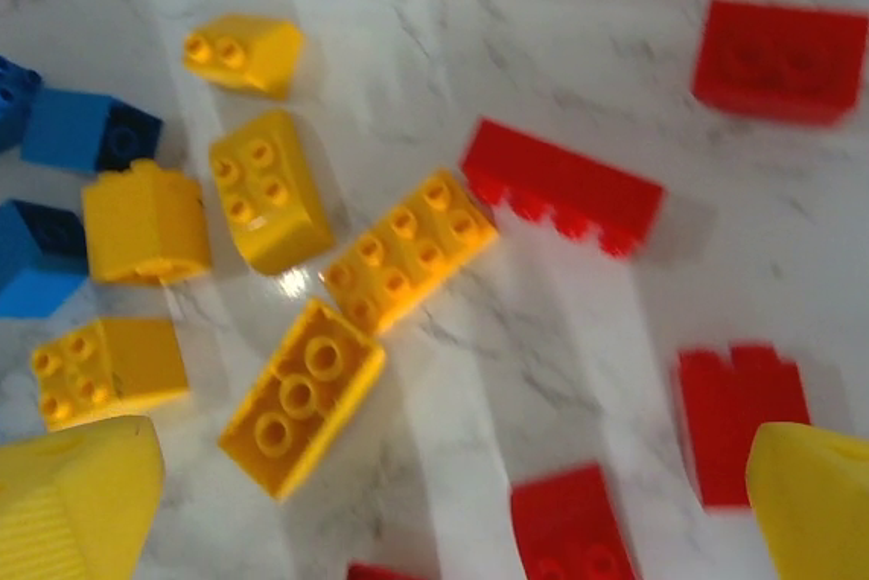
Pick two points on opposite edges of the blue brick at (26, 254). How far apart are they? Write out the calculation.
Actual size: about 4.9 cm
Edge pixels: (26, 203), (26, 317)
Size in pixels = 317 - 203 = 114 px
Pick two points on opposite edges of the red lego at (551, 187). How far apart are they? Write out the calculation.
Actual size: about 6.2 cm
Edge pixels: (466, 154), (651, 226)
Size in pixels = sqrt((651 - 466)^2 + (226 - 154)^2) = 199 px
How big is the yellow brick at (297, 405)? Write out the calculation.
Actual size: about 6.3 cm
Edge pixels: (250, 475), (352, 326)
Size in pixels = sqrt((352 - 250)^2 + (475 - 326)^2) = 181 px
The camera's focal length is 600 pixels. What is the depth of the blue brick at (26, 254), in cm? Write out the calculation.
Depth = focal length * actual size / size in pixels = 600 * 4.9 / 114 = 25.8 cm
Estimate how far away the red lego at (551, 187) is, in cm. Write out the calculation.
Depth = focal length * actual size / size in pixels = 600 * 6.2 / 199 = 18.7 cm
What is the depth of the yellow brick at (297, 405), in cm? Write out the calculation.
Depth = focal length * actual size / size in pixels = 600 * 6.3 / 181 = 20.9 cm
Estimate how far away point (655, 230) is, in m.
0.208
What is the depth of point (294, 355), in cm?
21.4
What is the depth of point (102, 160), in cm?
24.3
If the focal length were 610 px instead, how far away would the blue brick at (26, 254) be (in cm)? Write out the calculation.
Depth = focal length * actual size / size in pixels = 610 * 4.9 / 114 = 26.2 cm
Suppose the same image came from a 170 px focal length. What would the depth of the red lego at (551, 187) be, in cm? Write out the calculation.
Depth = focal length * actual size / size in pixels = 170 * 6.2 / 199 = 5.3 cm
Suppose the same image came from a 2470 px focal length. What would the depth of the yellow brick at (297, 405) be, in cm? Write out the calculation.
Depth = focal length * actual size / size in pixels = 2470 * 6.3 / 181 = 86.0 cm
